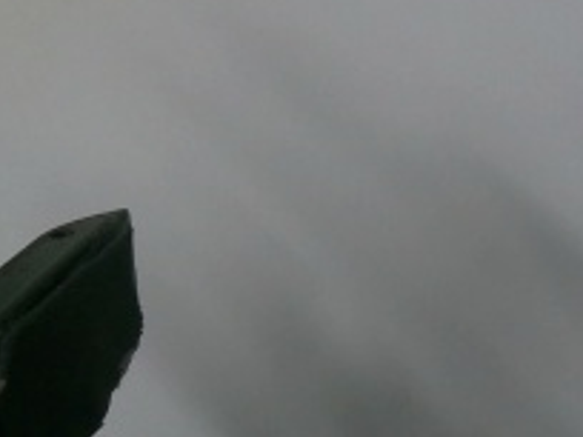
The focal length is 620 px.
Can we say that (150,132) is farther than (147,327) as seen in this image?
Yes

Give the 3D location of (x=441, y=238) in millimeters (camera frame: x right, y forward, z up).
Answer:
(46, 186, -6)

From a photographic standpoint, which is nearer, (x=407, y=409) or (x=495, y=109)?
(x=407, y=409)

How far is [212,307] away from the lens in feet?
0.60

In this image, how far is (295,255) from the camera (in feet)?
0.61

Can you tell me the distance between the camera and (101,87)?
8.15 inches

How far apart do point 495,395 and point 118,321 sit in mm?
125

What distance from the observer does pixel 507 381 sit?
17.1 centimetres

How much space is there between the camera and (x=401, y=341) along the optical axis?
0.18 m

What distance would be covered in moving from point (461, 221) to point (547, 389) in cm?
5.4

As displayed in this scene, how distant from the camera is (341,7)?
8.47 inches

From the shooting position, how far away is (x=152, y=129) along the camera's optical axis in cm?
20.1

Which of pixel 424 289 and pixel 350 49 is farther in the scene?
pixel 350 49

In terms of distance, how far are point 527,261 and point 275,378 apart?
0.08 meters

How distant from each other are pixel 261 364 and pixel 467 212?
7.7 centimetres

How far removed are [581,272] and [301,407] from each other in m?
0.09

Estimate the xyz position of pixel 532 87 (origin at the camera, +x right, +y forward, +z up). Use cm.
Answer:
(8.2, 20.2, 4.4)

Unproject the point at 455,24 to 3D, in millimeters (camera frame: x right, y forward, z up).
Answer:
(58, 212, 68)

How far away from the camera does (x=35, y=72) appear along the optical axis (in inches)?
8.26

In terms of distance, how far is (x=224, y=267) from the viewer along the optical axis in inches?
7.31

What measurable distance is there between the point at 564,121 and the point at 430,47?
5.1 cm
